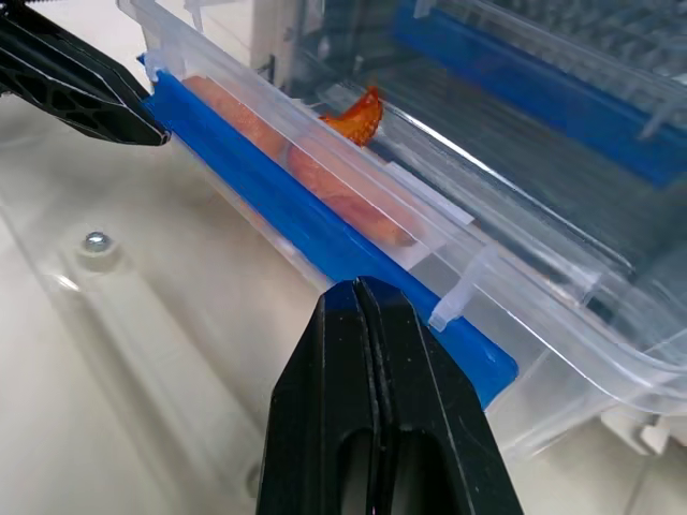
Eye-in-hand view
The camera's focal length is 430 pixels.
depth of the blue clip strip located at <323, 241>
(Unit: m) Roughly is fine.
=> About 0.12 m from the camera.
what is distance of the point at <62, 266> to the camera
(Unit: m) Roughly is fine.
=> 0.19 m or so.
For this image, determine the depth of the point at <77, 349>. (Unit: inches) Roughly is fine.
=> About 6 in from the camera.
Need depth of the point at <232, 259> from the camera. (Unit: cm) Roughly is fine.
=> It's roughly 21 cm from the lens.
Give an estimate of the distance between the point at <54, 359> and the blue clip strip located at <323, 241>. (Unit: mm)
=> Looks like 118 mm.
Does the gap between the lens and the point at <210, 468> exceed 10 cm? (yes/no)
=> Yes.
